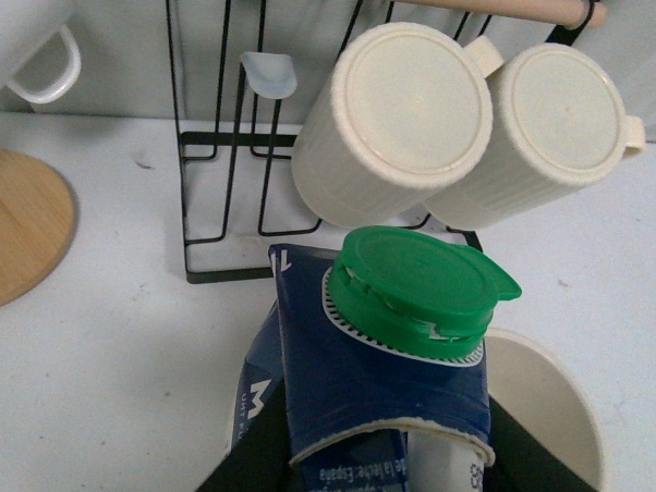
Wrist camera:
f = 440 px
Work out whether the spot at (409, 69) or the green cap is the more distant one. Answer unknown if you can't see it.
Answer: Of the spot at (409, 69) and the green cap, the more distant from the viewpoint is the spot at (409, 69).
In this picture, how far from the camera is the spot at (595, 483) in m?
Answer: In this image, the depth of the spot at (595, 483) is roughly 0.20 metres.
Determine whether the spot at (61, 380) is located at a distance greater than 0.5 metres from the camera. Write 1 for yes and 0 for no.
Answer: 0
